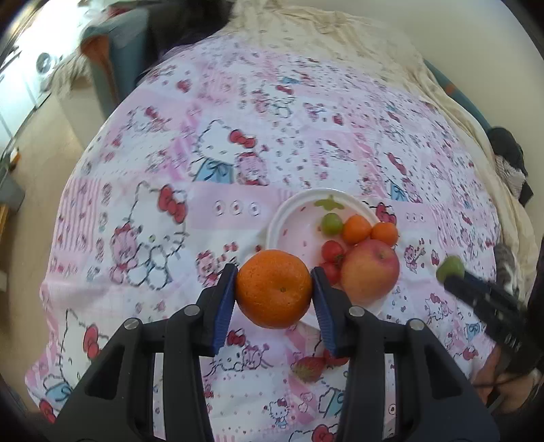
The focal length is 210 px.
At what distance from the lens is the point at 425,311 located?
0.820 ft

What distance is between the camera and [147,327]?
0.218 ft

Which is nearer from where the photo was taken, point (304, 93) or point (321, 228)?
point (321, 228)

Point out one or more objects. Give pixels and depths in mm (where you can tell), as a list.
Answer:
- cream blanket (340, 37)
- pink cartoon-cat cloth (211, 163): 264 mm
- red apple (371, 274): 211 mm
- strawberry (308, 369): 181 mm
- green fruit (332, 223): 278 mm
- white plate (292, 207): 276 mm

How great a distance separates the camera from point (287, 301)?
0.096m

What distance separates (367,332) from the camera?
0.063m

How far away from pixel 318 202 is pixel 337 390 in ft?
0.848

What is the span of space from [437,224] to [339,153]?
256 mm

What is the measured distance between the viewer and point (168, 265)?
0.216 metres

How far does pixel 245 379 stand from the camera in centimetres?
17.8

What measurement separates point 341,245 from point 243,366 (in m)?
0.189

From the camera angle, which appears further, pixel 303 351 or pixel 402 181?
pixel 402 181

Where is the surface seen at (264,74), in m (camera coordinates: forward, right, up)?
(0.429, -0.021, 0.352)

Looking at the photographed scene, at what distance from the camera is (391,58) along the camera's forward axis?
2.751ft

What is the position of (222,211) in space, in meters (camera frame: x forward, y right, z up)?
(0.252, -0.062, 0.008)

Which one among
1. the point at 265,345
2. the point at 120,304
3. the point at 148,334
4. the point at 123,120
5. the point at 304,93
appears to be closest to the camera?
the point at 148,334

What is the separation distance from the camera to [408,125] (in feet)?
1.619
